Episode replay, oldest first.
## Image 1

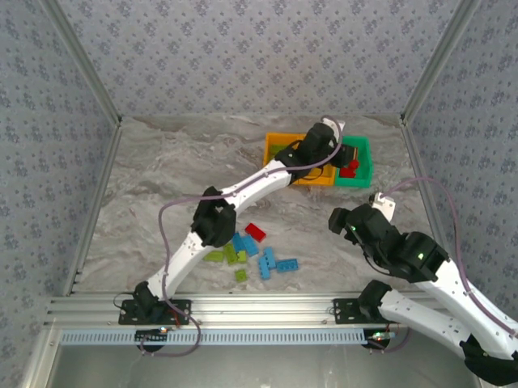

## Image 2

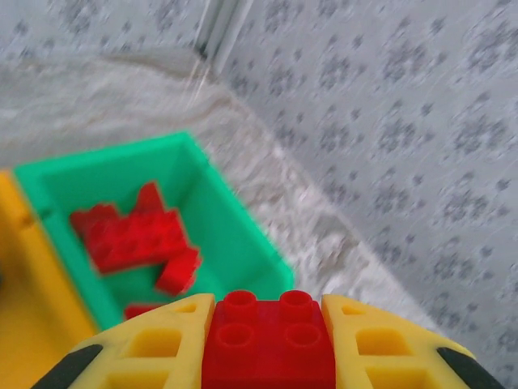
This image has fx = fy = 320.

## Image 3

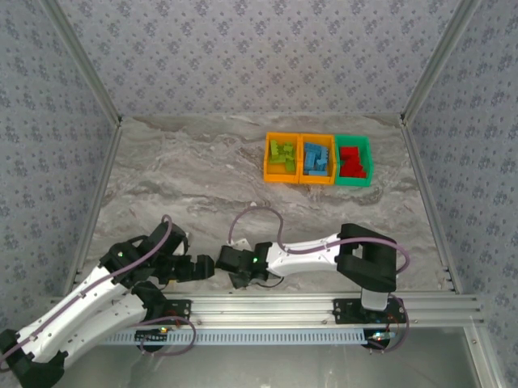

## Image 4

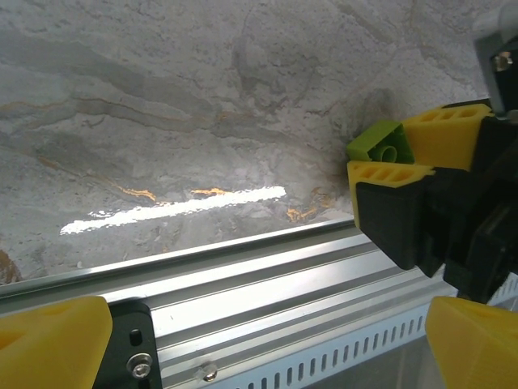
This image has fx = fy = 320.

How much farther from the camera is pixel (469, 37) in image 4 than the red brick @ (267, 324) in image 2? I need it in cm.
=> 15.1 cm
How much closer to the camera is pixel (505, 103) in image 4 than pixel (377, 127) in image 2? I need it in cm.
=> 29.3 cm
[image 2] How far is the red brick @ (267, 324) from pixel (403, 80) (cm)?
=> 36.9 cm
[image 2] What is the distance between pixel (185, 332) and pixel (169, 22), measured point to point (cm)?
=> 46.6 cm
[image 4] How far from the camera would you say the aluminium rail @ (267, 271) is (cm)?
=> 21.3 cm
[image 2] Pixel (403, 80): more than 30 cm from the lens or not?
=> Yes
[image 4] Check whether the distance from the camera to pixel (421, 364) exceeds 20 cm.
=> Yes
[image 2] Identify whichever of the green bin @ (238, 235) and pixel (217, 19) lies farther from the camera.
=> Pixel (217, 19)
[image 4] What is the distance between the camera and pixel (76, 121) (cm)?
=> 14.3 cm
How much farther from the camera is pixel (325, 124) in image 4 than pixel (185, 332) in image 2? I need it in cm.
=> 13.0 cm
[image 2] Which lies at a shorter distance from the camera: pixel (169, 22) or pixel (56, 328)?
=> Pixel (56, 328)
